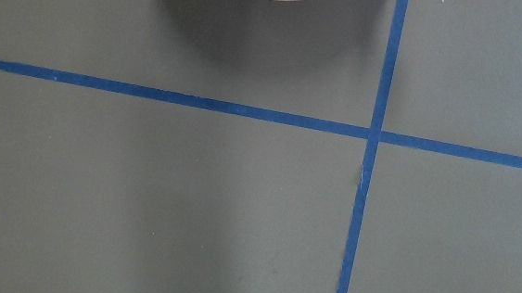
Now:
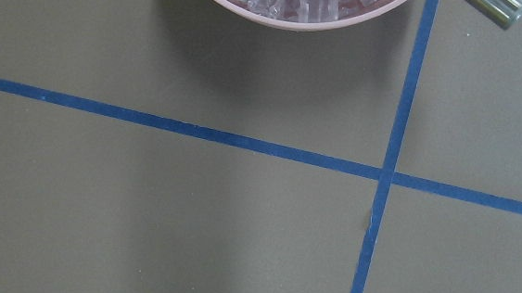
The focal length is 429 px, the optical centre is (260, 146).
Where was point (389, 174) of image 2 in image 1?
[377, 133]
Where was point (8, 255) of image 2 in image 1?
[30, 225]
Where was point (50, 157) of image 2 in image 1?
[64, 132]
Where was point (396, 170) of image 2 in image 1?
[383, 129]
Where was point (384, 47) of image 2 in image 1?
[367, 16]
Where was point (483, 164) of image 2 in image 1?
[462, 119]
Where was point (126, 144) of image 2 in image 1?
[133, 117]
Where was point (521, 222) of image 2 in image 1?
[499, 171]
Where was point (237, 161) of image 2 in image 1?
[237, 128]
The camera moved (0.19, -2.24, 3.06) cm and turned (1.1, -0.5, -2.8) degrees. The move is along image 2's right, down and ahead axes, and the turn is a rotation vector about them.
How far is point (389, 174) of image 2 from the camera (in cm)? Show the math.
Match in image 1: (377, 133)
Lens distortion: small
With the camera's turn undone = (377, 133) rotated by (-1.1, 0.5, 2.8) degrees = (381, 147)
Shift in y = 147 - 174 = -27 px
Pixels from centre = 147 - 146 = 1 px
Depth = (focal length * move down - pixels from centre * move ahead) / shift = (429 * (-2.24) - 1 * 3.06) / (-27) = (-960.96 - 3.06) / (-27) = -964.02 / (-27) = 35.7 cm
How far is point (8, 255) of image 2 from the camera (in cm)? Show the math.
Match in image 1: (30, 225)
Lens distortion: small
With the camera's turn undone = (30, 225) rotated by (-1.1, 0.5, 2.8) degrees = (30, 222)
Shift in y = 222 - 255 = -33 px
Pixels from centre = 222 - 146 = 76 px
Depth = (focal length * move down - pixels from centre * move ahead) / shift = (429 * (-2.24) - 76 * 3.06) / (-33) = (-960.96 - 232.56) / (-33) = -1193.52 / (-33) = 36.2 cm
